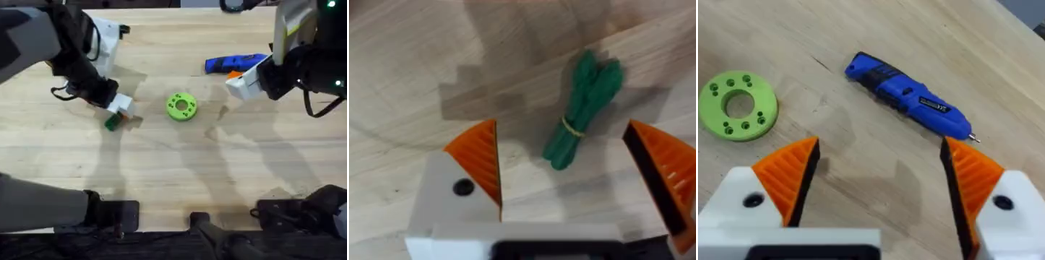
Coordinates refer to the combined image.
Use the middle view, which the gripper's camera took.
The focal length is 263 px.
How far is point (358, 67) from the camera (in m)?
0.211
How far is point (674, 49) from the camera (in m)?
0.198
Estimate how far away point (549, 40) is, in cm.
19.4
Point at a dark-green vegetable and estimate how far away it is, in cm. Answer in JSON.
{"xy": [583, 108], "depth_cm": 21.2}
